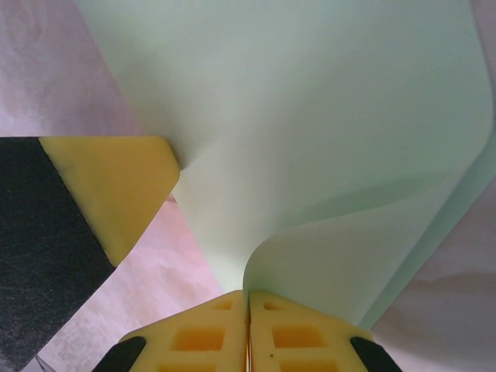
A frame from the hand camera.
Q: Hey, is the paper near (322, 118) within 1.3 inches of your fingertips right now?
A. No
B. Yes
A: A
